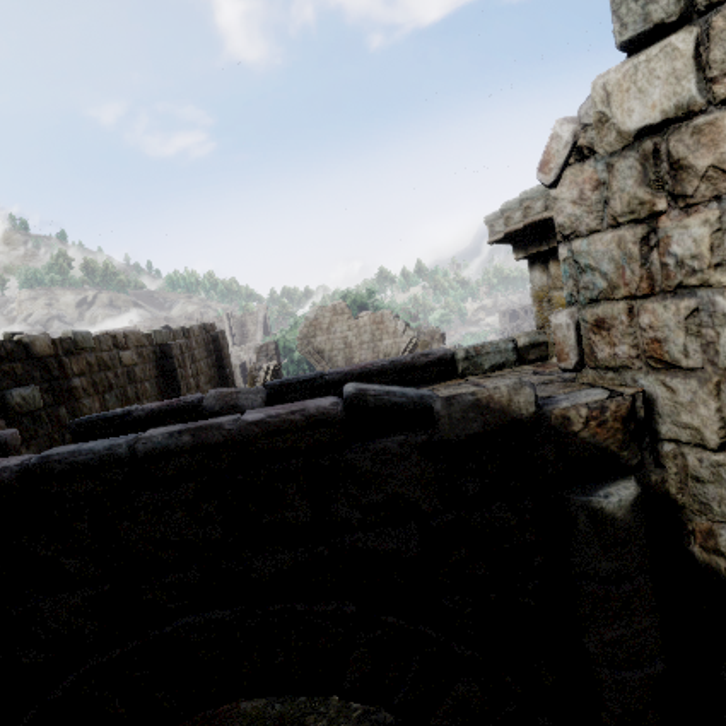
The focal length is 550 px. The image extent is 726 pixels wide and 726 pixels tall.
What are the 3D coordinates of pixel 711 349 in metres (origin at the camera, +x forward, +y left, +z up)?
(2.80, -1.78, 0.06)

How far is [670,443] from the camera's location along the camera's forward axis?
3.12 meters

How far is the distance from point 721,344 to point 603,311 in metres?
0.73

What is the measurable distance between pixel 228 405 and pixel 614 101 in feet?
11.2

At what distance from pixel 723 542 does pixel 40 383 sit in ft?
31.2

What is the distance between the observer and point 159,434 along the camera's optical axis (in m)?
2.92

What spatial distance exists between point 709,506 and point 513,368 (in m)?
2.07

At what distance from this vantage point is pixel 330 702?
8138 millimetres

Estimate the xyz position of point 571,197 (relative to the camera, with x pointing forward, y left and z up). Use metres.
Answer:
(3.43, -1.29, 1.01)

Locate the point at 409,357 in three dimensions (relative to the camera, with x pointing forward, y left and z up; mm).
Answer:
(4799, -403, 33)

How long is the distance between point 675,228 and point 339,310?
22.1 m

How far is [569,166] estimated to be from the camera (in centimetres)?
340

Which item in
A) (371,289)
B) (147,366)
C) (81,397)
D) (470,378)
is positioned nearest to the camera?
(470,378)

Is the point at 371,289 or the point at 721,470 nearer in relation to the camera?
the point at 721,470

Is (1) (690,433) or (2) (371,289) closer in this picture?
(1) (690,433)

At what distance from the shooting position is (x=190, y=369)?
1601 centimetres

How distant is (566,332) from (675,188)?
1.05 meters

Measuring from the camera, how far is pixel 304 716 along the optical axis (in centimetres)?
794

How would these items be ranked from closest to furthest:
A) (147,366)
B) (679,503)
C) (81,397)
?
(679,503) < (81,397) < (147,366)

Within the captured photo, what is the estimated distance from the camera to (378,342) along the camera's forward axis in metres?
24.9

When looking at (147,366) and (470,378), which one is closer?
(470,378)

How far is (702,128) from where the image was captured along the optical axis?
2.65 m

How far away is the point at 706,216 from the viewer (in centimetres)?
271
